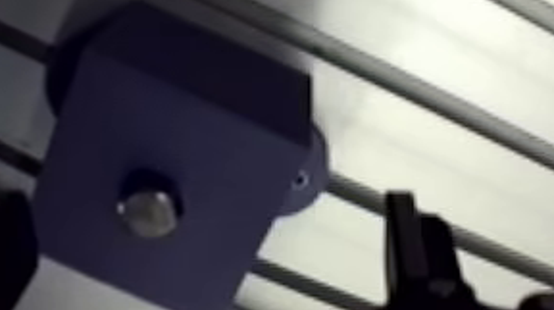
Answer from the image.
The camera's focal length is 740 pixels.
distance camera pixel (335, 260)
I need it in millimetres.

313

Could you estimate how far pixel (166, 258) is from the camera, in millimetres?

235

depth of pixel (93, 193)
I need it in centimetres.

23

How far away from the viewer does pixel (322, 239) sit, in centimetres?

31

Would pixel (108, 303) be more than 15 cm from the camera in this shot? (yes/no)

yes

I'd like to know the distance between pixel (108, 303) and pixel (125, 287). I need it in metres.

0.09

